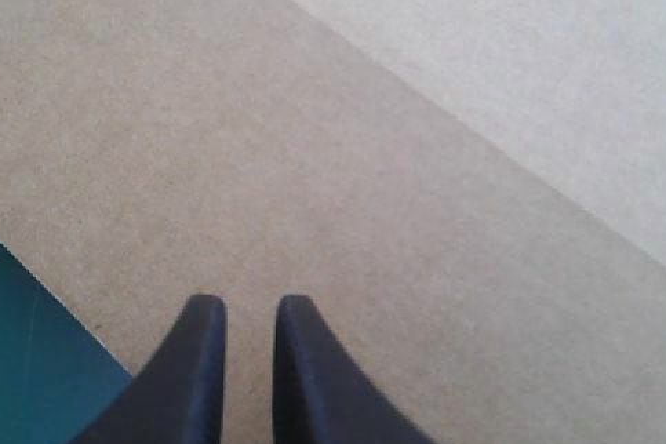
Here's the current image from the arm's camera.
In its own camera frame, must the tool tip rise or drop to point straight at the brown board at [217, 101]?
up

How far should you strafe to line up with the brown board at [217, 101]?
left by 0.7 cm

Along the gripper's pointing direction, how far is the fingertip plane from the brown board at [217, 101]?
5.2 cm

